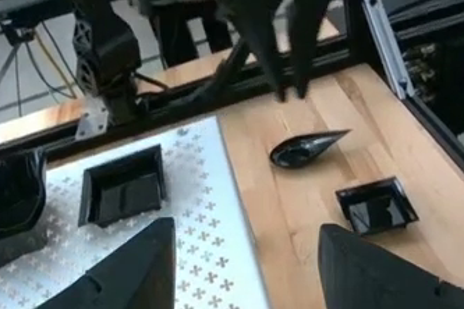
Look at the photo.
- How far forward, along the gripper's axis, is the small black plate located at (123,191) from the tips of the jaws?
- around 7.8 inches
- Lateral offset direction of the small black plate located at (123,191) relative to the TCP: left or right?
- left
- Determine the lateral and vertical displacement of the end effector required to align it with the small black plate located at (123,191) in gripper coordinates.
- left by 2.8 inches, down by 2.9 inches
